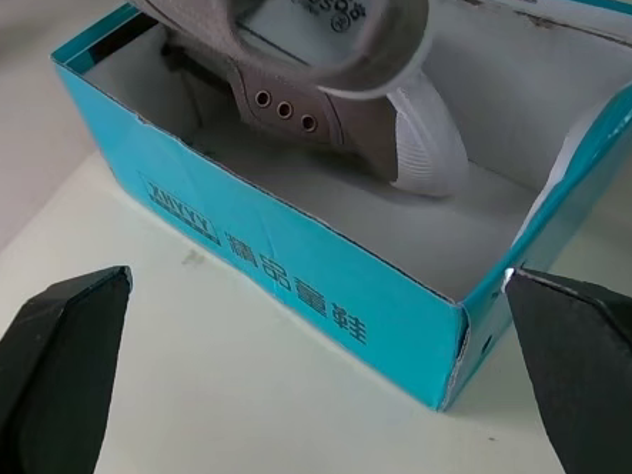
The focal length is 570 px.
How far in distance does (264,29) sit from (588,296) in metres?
0.14

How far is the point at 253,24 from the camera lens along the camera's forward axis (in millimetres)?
186

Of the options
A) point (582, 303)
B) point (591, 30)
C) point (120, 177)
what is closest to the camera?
point (582, 303)

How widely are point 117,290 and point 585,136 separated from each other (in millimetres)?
172

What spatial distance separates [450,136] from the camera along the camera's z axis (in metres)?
0.24

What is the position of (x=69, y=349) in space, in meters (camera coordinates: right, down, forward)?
(-0.033, 0.015, 0.072)

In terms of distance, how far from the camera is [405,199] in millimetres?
287

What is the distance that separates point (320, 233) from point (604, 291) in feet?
0.34

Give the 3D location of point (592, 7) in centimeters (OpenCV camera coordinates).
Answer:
(11.7, -9.7, 24.8)

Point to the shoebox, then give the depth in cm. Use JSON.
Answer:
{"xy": [301, 293], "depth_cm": 23.4}

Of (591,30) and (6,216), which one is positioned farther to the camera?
(6,216)

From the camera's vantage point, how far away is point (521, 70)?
248 mm

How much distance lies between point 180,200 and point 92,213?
0.09 metres

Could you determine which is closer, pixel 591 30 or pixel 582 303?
pixel 582 303

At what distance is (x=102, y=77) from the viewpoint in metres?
0.27

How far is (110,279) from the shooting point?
0.306 feet

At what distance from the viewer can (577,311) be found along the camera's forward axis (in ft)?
0.28

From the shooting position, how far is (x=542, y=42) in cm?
23.7

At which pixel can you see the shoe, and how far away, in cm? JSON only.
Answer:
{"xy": [273, 16], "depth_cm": 18.6}
